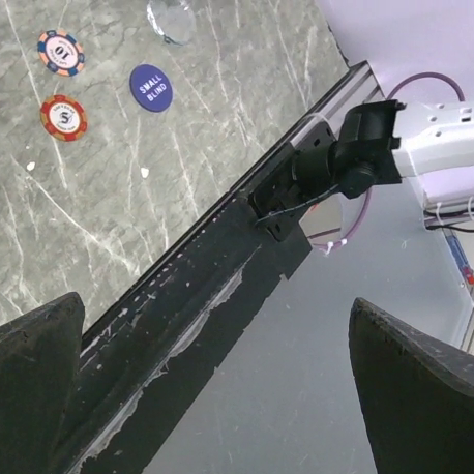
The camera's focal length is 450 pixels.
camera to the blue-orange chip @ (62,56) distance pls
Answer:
0.388 m.
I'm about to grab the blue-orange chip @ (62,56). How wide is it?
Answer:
0.039 m.
